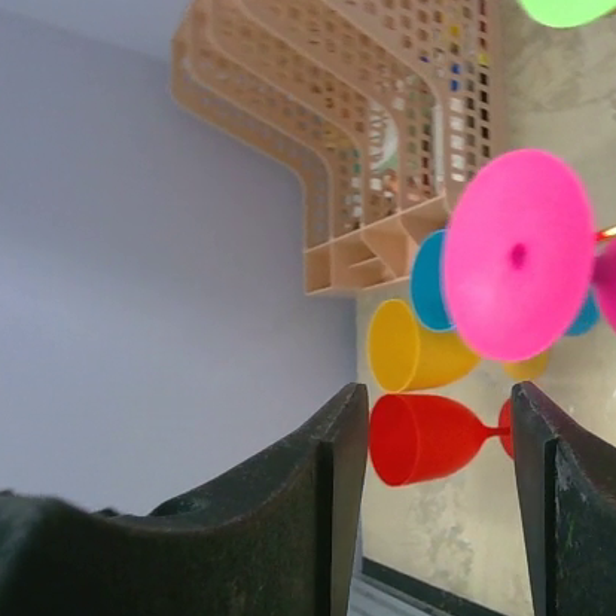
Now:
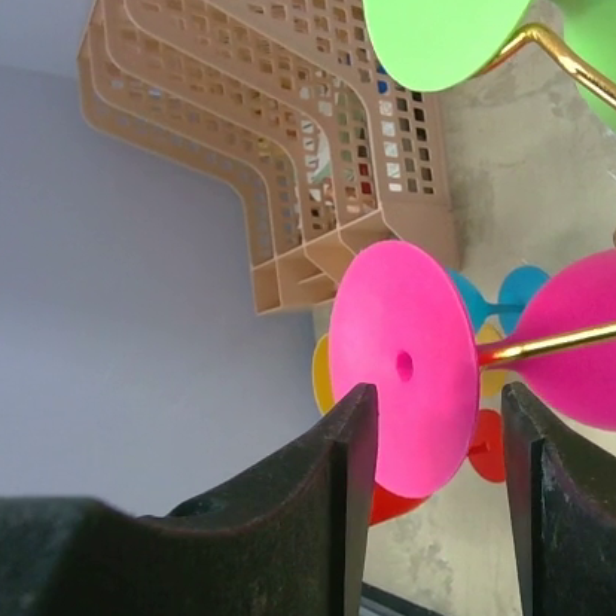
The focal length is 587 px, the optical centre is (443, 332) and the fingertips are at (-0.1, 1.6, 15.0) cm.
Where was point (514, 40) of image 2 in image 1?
out of view
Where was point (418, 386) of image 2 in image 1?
[530, 271]
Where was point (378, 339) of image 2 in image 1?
[496, 235]
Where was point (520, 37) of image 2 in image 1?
out of view
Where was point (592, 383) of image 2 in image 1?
out of view
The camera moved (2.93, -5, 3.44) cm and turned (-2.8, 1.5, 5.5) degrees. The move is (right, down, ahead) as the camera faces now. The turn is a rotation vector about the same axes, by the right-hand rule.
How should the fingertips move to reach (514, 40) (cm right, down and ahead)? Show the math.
Match in image 1: out of view, so can't triangulate
Estimated depth ~ 13.1 cm
Right of the camera = (x - centre x) * depth / focal length = (514 - 443) * 13.1 / 587 = 1.6 cm
Down from the camera = (y - centre y) * depth / focal length = (40 - 332) * 13.1 / 587 = -6.5 cm
From the fingertips = (right, down, depth) - fingertips = (1.6, -6.5, 13.1) - (-0.1, 1.6, 15.0) = (1.7, -8.1, -1.9) cm
Would the fingertips close on that exact spot? no
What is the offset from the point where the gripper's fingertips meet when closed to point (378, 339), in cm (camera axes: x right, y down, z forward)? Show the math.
Match in image 1: (496, 235)
Lens distortion: small
With the camera's turn undone = (496, 235) rotated by (2.8, -1.5, -5.5) degrees = (470, 202)
Parallax in y = 202 - 339 = -137 px
Pixels from centre = 202 - 332 = -130 px
Depth = (focal length * move down - pixels from centre * move ahead) / parallax = (587 * (-5) - (-130) * 3.44) / (-137) = (-2935 - (-447.2)) / (-137) = -2487.8 / (-137) = 18.2 cm
Right of the camera = (x - centre x) * depth / focal length = (378 - 443) * 18.2 / 587 = -2.0 cm
Down from the camera = (y - centre y) * depth / focal length = (339 - 332) * 18.2 / 587 = 0.2 cm
From the fingertips = (right, down, depth) - fingertips = (-2.0, 0.2, 18.2) - (-0.1, 1.6, 15.0) = (-1.9, -1.4, 3.2) cm
Would the fingertips close on that exact spot? no
